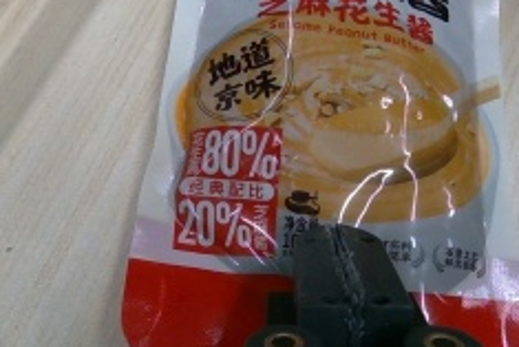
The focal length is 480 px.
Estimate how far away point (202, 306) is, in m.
0.102
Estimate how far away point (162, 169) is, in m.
0.112
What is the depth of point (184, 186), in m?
0.108
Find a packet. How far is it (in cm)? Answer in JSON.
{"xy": [332, 109], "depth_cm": 10.9}
